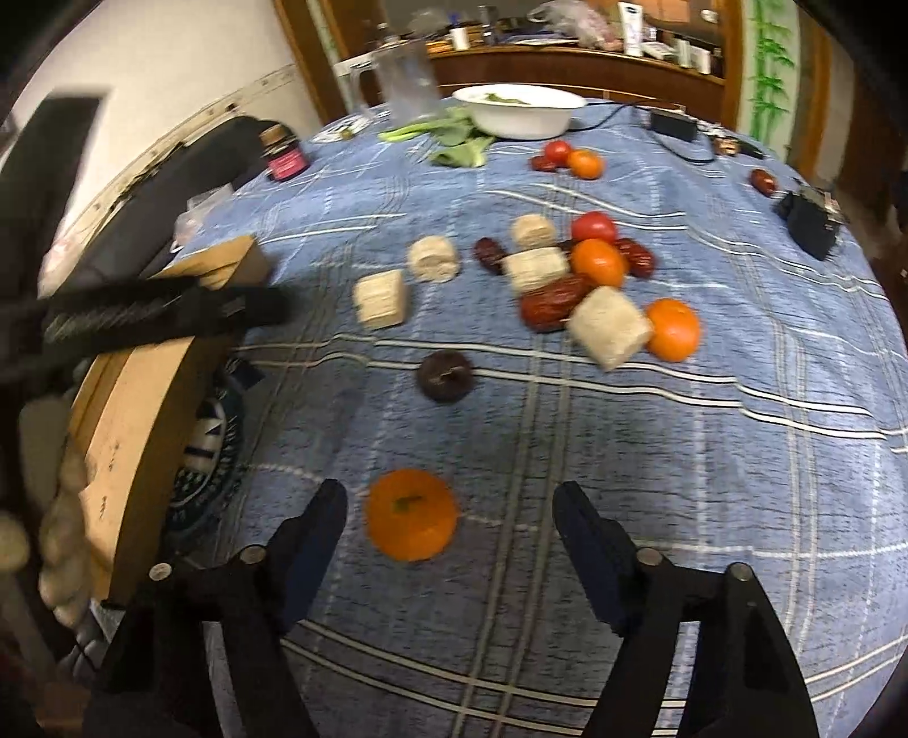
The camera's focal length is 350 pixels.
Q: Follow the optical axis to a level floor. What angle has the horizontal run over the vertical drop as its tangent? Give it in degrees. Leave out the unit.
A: 35
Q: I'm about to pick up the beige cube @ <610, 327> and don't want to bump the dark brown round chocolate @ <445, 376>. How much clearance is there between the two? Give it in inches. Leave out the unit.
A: 1.9
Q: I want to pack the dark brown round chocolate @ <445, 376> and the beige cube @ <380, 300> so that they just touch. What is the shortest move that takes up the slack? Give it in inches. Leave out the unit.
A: 1.6
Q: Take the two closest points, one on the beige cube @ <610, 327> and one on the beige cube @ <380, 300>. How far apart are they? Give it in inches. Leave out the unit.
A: 3.6
